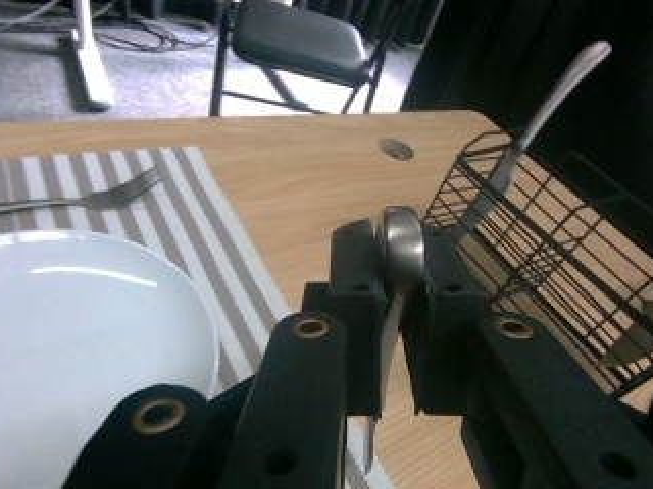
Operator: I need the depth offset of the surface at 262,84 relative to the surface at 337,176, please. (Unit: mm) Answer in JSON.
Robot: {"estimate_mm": 1336}
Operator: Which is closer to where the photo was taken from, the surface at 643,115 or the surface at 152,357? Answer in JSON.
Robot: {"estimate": "surface at 152,357"}
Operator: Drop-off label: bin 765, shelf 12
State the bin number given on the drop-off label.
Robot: Bin 765
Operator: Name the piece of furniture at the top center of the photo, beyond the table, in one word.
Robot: Chair
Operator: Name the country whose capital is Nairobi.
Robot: Kenya
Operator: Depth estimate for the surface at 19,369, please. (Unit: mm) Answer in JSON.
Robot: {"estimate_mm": 265}
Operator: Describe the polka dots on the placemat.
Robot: The placemat has stripes, not polka dots.
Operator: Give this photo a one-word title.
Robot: Tableware
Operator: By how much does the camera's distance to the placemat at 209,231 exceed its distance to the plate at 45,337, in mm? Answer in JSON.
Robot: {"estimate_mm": 103}
